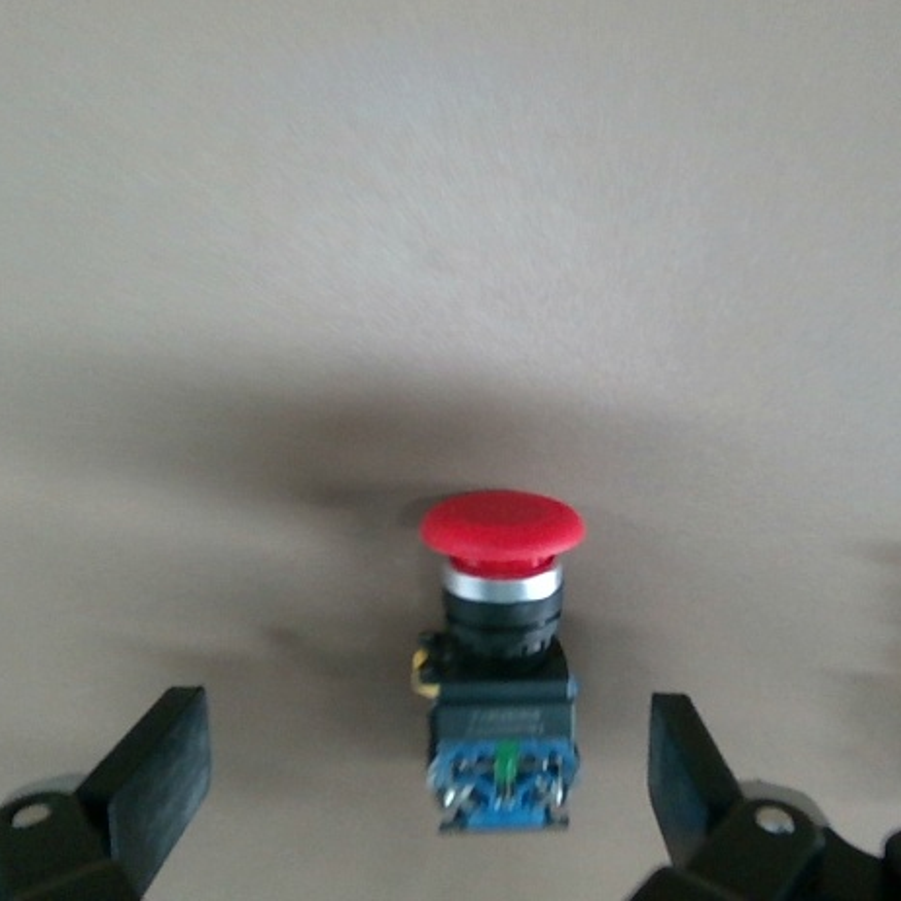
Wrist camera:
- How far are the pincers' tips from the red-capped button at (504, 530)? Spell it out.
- Four centimetres
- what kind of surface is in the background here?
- a plain, light greyish-beige surface
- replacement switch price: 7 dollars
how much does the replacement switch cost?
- 7 dollars
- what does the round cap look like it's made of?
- plastic, by the look of it
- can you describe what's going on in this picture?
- a push button with a red mushroom-shaped cap and a black and blue body is lying on a plain, pale surface. two black gripper fingers reach in from the bottom corners, one on each side of it. soft shadows fall across the surface around the button.
